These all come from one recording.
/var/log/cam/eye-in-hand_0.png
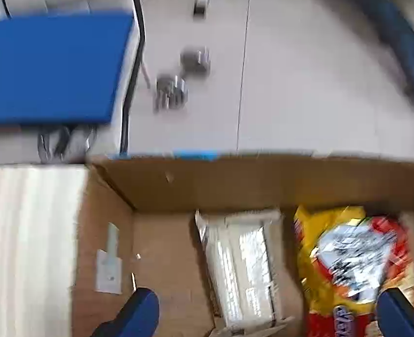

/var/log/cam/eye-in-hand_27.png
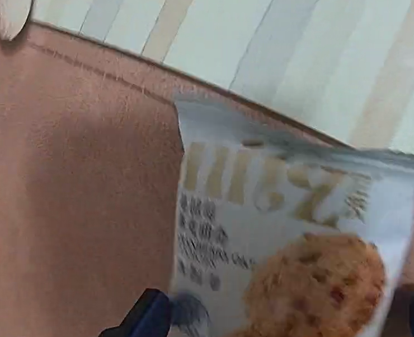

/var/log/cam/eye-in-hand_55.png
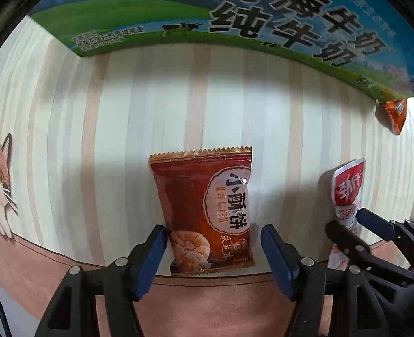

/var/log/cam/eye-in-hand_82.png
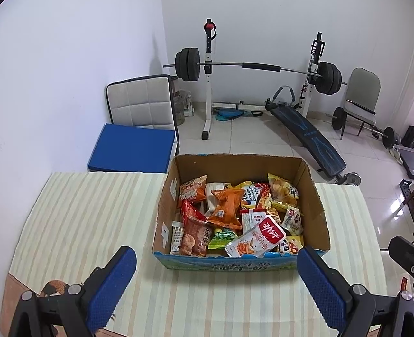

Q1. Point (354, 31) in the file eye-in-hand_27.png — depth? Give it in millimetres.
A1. I'd estimate 99 mm.

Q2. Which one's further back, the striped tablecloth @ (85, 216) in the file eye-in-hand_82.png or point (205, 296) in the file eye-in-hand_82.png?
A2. The farther one is the striped tablecloth @ (85, 216) in the file eye-in-hand_82.png.

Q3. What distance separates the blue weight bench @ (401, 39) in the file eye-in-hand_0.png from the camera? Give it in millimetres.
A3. Its depth is about 1282 mm.

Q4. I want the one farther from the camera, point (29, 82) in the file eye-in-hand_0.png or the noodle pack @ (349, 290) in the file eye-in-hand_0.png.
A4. Point (29, 82) in the file eye-in-hand_0.png sits farther back.

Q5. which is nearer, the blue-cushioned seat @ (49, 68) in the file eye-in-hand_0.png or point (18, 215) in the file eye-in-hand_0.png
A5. Point (18, 215) in the file eye-in-hand_0.png, it seems.

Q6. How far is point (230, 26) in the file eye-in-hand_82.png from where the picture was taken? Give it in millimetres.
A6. Depth: 1736 mm.

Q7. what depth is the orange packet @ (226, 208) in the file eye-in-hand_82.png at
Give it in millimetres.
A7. Close to 450 mm.

